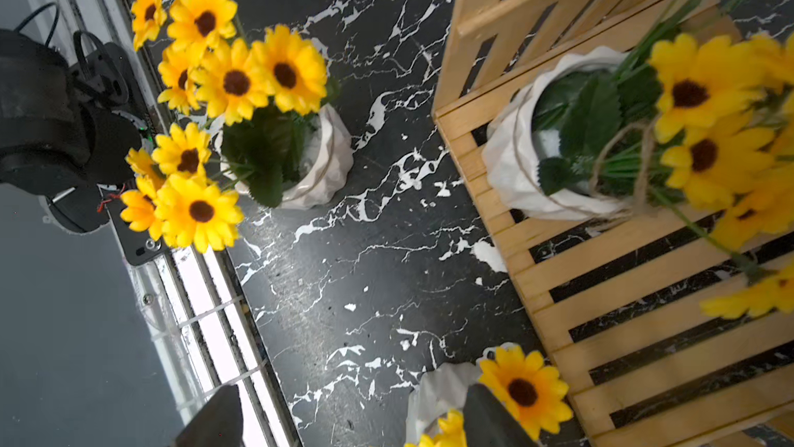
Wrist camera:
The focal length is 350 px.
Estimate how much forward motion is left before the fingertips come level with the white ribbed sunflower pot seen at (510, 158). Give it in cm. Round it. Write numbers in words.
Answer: thirteen centimetres
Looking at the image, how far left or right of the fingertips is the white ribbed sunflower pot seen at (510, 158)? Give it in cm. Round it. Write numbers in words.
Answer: nine centimetres to the right
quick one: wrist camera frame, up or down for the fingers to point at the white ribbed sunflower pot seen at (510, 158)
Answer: up
